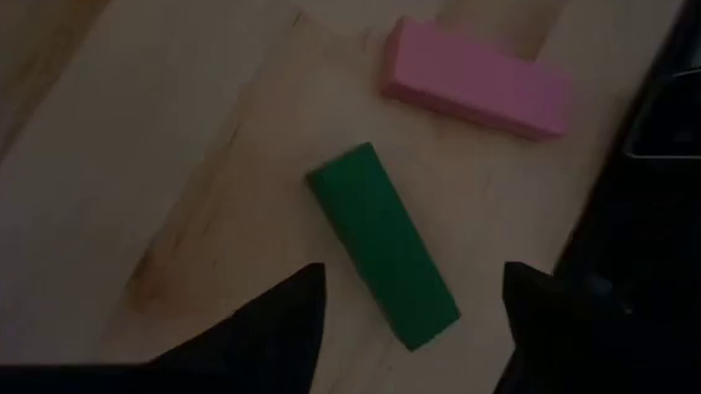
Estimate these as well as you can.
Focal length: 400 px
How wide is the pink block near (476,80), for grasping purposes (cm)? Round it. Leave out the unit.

3

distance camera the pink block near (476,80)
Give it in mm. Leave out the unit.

152

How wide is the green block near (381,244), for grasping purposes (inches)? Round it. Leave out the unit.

1

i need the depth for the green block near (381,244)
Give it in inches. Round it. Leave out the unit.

5

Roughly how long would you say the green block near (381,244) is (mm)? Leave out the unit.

75

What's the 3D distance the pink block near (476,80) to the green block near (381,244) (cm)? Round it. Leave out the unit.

7

